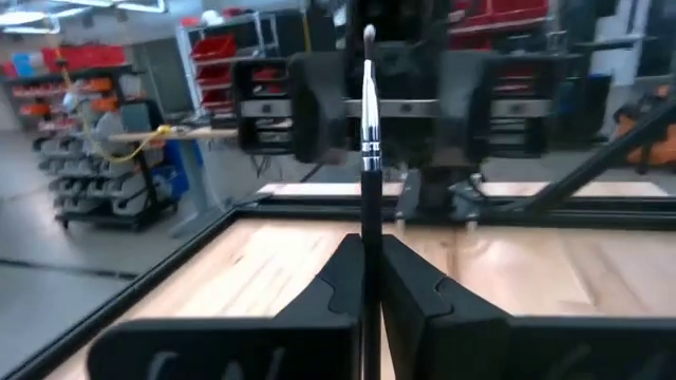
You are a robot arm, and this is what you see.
Input: What distance separates the thin dark makeup brush at 368,116 from the camera?
[A] 0.19 metres
[B] 0.10 metres
[C] 0.34 metres
[D] 0.05 metres
Output: [B] 0.10 metres
Input: how far between the thin dark makeup brush at 368,116 and the spot at 624,52
[A] 8.13 metres
[B] 16.18 metres
[C] 4.09 metres
Output: [C] 4.09 metres
Input: How far is the spot at 173,68 from me, looking through this camera?
[A] 9.19 metres
[B] 17.92 metres
[C] 4.71 metres
Output: [C] 4.71 metres
